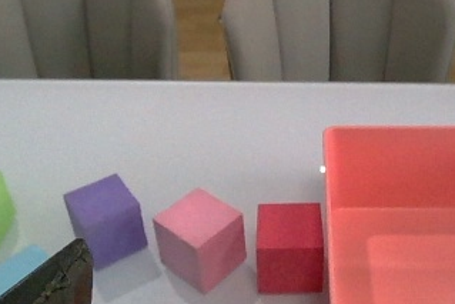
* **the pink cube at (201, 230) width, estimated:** 8.9 centimetres.
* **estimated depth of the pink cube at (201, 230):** 52.1 centimetres.
